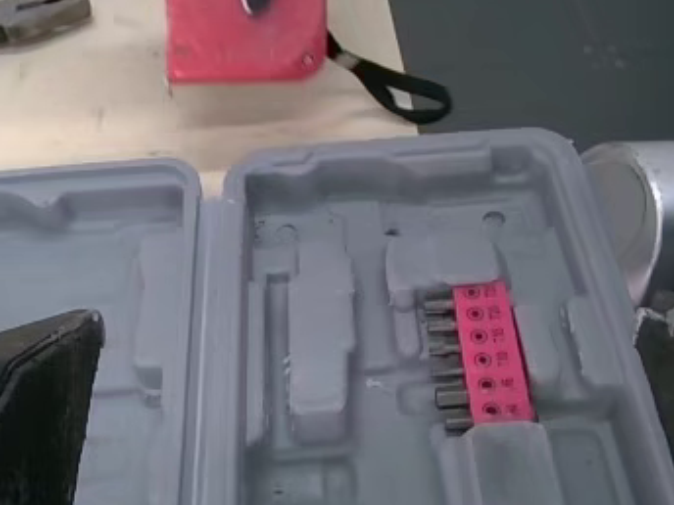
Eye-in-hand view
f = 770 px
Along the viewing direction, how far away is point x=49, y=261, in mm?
Approximately 264 mm.
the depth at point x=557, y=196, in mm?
Point x=557, y=196 sits about 246 mm away.
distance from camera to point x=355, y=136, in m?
Around 0.301 m.
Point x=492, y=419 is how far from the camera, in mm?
It's about 205 mm away.
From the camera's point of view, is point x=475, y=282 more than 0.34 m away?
No.
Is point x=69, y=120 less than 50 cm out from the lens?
Yes.
